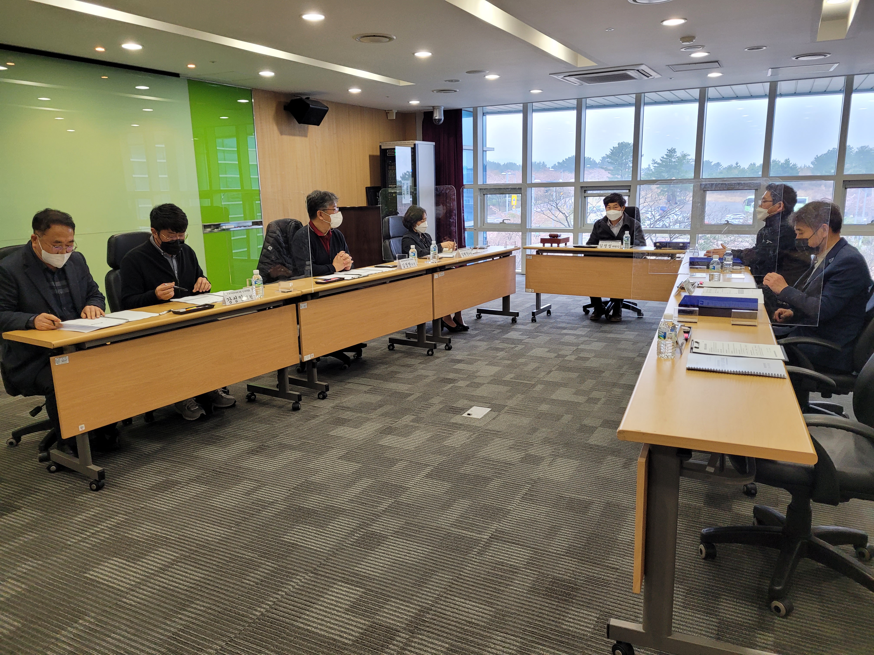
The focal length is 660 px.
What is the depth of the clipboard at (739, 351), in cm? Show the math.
Opposite edges: (690, 345), (784, 353)
True span ≈ 34.1 cm
Span in pixels = √((784 − 690)² + (353 − 345)²) = 94 px
Distance = focal length × true span / span in pixels = 660 × 34.1 / 94 = 239.4 cm
